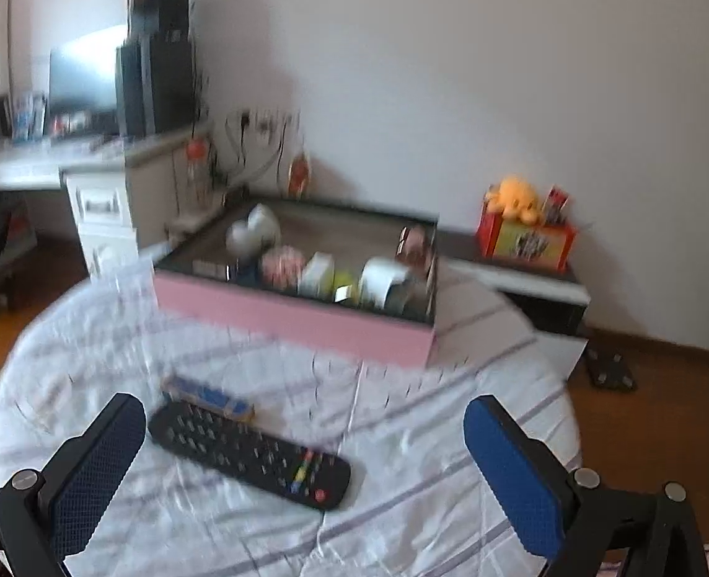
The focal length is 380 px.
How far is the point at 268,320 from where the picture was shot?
1.102 ft

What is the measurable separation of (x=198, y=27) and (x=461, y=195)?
1207 mm

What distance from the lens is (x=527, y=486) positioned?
0.074 meters

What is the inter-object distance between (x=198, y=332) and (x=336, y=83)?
1.174 metres

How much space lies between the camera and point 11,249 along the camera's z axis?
159.8cm

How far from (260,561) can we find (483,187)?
1.382 m

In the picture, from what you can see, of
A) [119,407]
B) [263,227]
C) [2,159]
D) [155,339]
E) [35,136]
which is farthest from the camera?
[35,136]

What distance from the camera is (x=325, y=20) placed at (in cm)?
110.6

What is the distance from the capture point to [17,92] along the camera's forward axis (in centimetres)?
133.1

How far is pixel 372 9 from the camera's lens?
3.501ft

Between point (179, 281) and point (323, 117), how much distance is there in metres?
1.138

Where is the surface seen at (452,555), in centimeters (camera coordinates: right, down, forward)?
(6.6, 16.0, 18.6)

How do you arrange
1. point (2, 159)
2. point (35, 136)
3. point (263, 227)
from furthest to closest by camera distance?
1. point (35, 136)
2. point (2, 159)
3. point (263, 227)

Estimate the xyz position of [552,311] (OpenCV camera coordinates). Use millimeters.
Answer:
(657, 74, 1140)

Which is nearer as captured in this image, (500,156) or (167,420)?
(167,420)

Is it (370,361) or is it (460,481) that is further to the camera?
(370,361)

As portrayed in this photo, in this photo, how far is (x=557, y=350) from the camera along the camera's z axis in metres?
1.162

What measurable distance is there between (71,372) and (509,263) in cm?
125.6

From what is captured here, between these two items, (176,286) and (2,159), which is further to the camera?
(2,159)

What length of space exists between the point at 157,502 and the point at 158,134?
1228mm

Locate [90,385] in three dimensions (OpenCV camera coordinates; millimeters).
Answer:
(-220, 84, 260)

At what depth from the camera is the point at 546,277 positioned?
1.183 meters

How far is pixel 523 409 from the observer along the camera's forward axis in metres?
0.294
